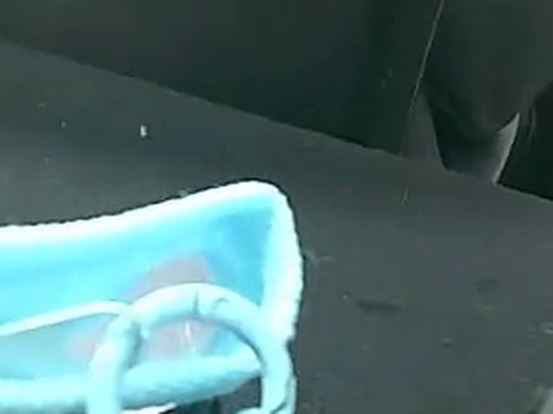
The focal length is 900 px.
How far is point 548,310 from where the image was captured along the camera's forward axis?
35.8cm

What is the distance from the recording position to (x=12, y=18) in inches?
21.67

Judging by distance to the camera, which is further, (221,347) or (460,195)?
(460,195)

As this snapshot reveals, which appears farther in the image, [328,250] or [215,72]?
[215,72]

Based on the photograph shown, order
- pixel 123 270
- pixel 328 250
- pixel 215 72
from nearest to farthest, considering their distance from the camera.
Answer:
pixel 123 270 → pixel 328 250 → pixel 215 72

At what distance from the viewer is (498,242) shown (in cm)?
39.4

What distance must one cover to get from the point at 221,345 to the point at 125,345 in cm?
1.8

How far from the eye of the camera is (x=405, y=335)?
337 mm

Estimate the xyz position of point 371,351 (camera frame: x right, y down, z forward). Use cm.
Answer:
(3.5, 5.3, 32.8)

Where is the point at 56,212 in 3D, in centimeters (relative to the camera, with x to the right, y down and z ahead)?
(-9.3, 0.3, 38.3)

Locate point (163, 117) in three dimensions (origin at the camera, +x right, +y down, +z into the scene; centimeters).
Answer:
(-5.7, -4.5, 45.9)

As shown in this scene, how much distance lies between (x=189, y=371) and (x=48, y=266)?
0.077 ft

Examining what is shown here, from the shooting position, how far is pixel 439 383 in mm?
318

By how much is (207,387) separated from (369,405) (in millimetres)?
192

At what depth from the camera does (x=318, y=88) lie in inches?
19.68

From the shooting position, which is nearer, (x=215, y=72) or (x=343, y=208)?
(x=343, y=208)

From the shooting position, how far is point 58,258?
11.5cm

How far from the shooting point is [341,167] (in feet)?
1.43

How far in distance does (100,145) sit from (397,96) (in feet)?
0.53

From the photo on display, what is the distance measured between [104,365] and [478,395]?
0.747 feet

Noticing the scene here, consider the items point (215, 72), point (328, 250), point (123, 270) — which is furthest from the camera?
point (215, 72)

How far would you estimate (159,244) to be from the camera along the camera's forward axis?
12.2 cm

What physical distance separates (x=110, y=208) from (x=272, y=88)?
0.512 ft
